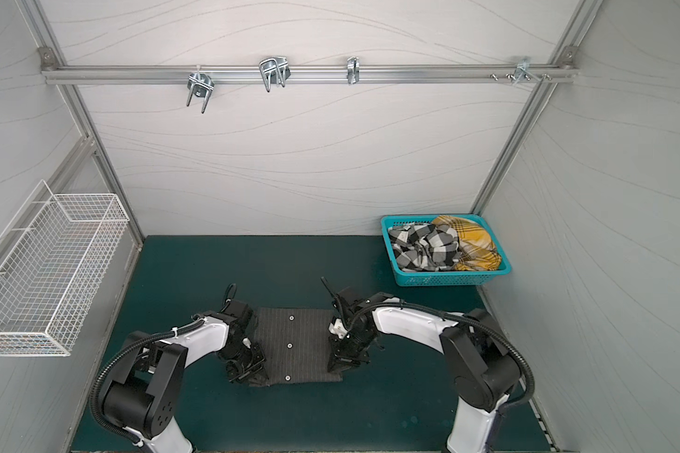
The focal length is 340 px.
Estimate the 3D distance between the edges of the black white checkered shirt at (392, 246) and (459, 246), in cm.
19.9
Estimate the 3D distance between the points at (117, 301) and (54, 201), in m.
0.438
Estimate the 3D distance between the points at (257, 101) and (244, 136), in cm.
10.9
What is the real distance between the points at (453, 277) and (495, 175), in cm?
34.4
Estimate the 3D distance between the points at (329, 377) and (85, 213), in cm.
72.2
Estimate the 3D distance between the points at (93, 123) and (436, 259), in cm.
107.1
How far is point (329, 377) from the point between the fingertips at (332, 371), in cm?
3.1
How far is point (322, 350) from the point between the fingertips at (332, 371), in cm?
6.1
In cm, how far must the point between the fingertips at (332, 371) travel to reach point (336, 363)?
9.3
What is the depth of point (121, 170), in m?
1.058
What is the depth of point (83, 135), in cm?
94.0
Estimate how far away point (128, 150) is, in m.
1.002
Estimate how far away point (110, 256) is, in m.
0.750
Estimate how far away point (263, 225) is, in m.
1.232
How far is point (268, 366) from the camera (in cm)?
90.5
